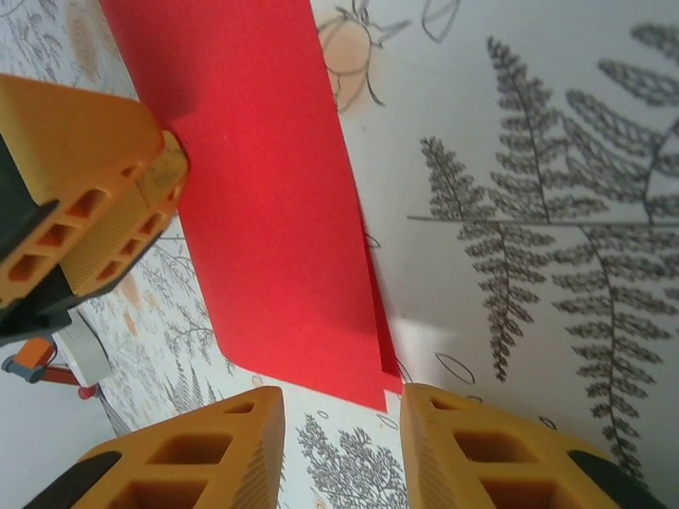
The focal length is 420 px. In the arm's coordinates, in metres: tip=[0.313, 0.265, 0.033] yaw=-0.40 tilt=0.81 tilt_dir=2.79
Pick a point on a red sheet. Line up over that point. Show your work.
Red sheet: pixel (229, 71)
Where the gripper would land: (396, 365)
Error right in the image ≈ -0.059 m
Error up in the image ≈ 0.065 m
Image right, in the arm's axes = (cos(yaw), sin(yaw)) = (cos(-0.40), sin(-0.40)) = (0.921, -0.389)
Image up, in the arm's axes = (-sin(yaw), cos(yaw)) = (0.389, 0.921)
Move = error right · image right + error up · image up = -0.059 · (0.921, -0.389) + 0.065 · (0.389, 0.921) = (-0.029, 0.083) m
Goal = tip + move = (0.313, 0.265) + (-0.029, 0.083) = (0.284, 0.348) m
Length of the move = √((-0.029)² + 0.083²) = 0.088 m
Lined up already (within 0.02 m)? 0.088 ≥ 0.02, so no
